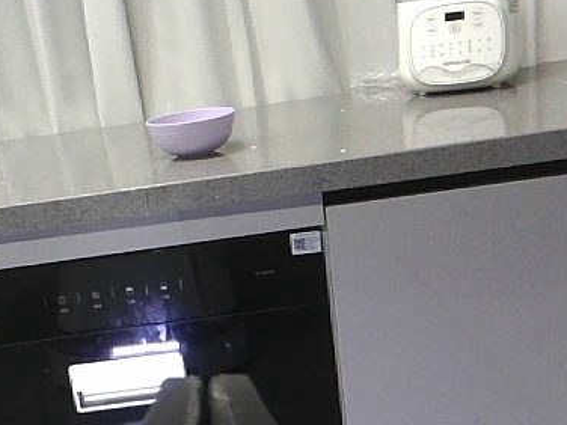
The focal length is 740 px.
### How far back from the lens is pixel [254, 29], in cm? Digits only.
155.3

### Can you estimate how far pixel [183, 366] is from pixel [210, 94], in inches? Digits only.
27.4

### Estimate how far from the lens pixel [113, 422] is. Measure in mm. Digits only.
1053

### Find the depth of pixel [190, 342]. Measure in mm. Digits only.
1030

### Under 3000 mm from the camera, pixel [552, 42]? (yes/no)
Yes

